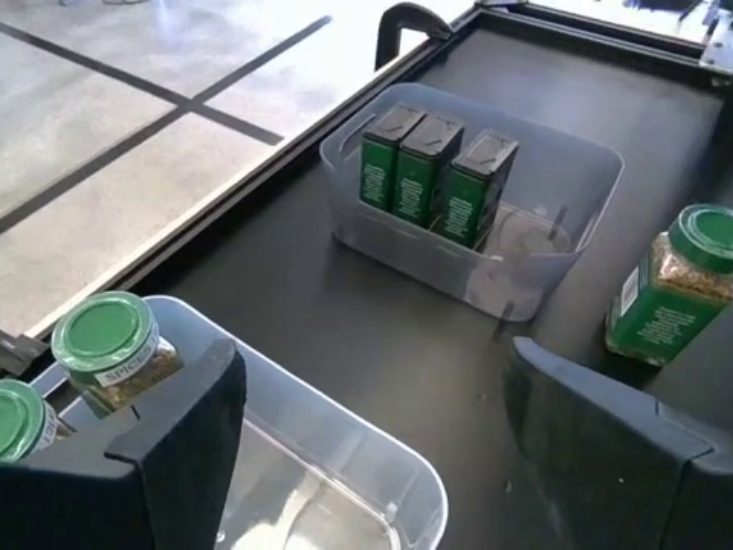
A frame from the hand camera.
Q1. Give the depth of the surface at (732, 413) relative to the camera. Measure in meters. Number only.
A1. 0.346

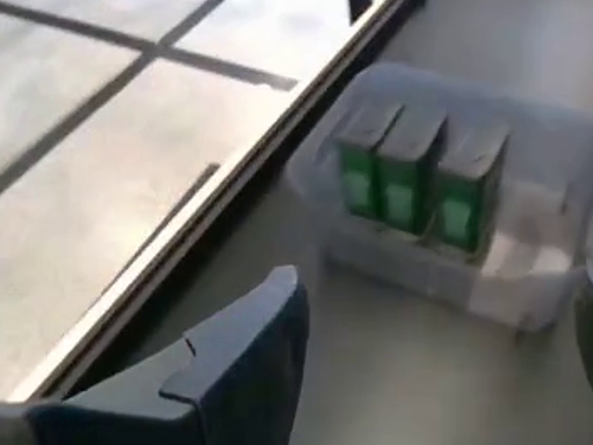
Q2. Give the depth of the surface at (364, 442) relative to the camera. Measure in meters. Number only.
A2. 0.330

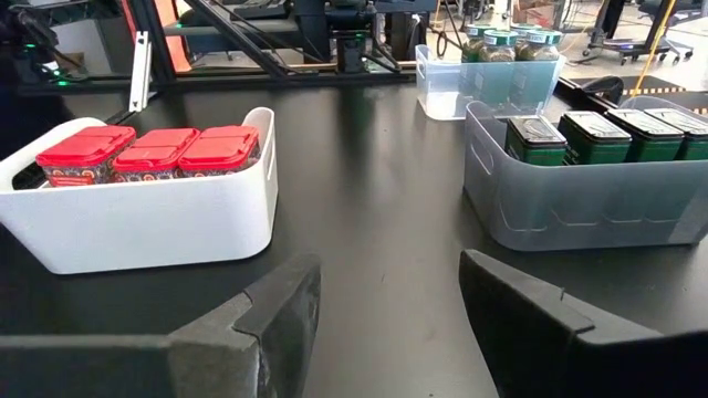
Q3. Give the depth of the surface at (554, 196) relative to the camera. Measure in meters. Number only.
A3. 0.255

